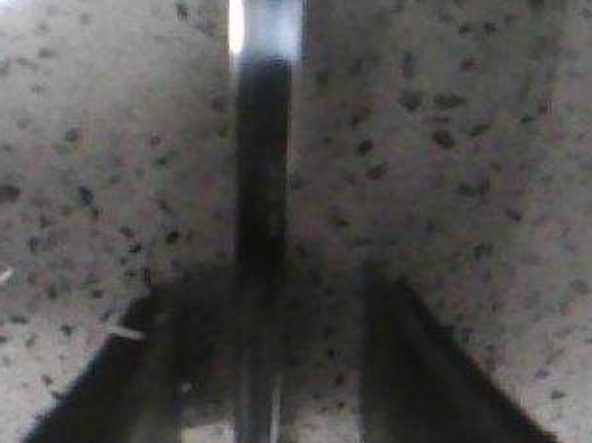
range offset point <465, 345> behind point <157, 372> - 3.8 cm
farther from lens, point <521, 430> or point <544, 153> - Point <544, 153>
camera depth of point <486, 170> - 12.2 cm
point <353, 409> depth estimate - 13.7 cm
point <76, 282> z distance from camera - 12.0 cm
